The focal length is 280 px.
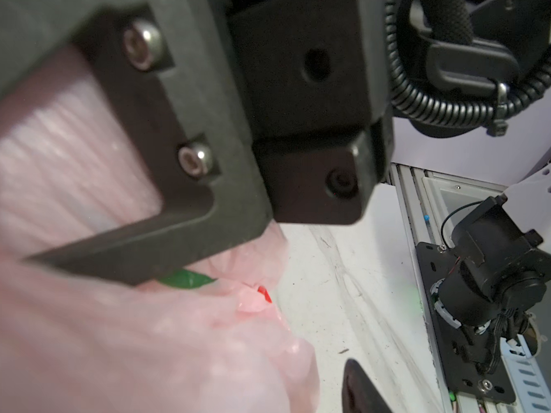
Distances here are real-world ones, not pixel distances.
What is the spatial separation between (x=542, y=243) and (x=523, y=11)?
201 mm

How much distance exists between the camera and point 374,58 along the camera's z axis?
58 millimetres

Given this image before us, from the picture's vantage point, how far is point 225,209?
2.54 inches

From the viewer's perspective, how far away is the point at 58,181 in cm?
5.0

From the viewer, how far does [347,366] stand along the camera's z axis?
0.087m

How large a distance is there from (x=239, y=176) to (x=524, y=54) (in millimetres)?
136

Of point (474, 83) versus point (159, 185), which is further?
point (474, 83)

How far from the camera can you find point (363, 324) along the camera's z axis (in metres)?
0.324

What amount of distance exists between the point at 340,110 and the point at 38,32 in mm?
52

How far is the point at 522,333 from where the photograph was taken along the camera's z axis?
1.121 ft

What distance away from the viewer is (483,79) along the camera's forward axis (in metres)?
0.111

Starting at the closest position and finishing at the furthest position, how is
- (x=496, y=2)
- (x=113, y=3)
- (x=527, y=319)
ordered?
(x=113, y=3) → (x=496, y=2) → (x=527, y=319)

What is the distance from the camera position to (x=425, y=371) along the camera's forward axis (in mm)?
295

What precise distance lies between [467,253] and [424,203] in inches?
9.73

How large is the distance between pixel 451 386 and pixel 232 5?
0.372m

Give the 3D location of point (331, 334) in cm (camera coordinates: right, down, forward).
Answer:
(6.5, 13.8, 31.1)

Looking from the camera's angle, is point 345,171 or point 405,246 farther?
point 405,246

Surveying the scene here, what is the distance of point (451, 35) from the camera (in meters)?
0.105

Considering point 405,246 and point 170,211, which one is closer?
point 170,211

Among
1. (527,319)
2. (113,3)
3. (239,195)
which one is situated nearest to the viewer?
(113,3)

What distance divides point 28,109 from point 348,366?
3.83 inches

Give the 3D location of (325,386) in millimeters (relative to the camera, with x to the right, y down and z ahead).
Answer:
(51, 171, 272)

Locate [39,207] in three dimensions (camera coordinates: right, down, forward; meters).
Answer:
(-0.040, 0.000, 0.048)
